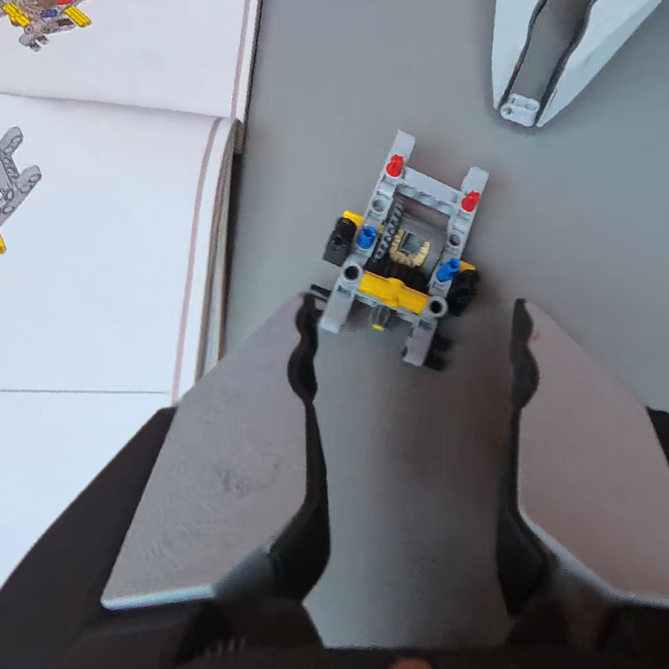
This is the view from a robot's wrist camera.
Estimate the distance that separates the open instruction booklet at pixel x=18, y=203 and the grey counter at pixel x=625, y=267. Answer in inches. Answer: 9.4 in
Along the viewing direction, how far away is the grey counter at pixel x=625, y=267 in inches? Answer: 7.8 in
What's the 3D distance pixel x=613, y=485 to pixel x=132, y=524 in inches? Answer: 2.8 in
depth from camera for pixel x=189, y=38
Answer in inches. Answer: 9.4 in
